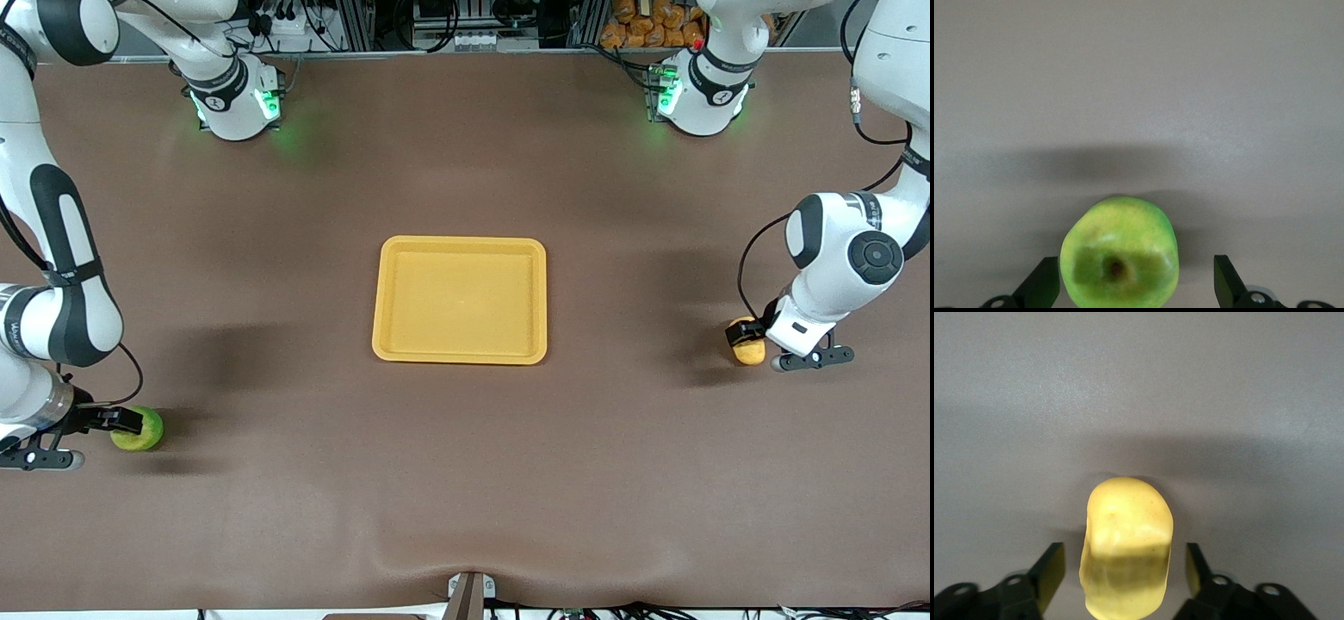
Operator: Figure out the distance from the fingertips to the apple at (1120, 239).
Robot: The distance from the fingertips to the apple at (1120, 239) is 0.017 metres.
